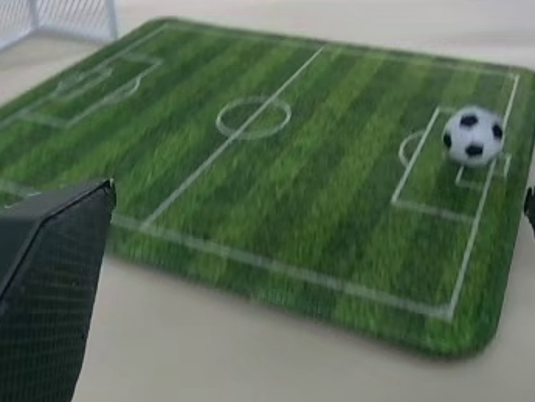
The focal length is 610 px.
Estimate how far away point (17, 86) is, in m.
0.315
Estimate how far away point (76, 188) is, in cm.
9.2
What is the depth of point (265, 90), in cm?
29.7
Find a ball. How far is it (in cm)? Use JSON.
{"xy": [475, 132], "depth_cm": 22.9}
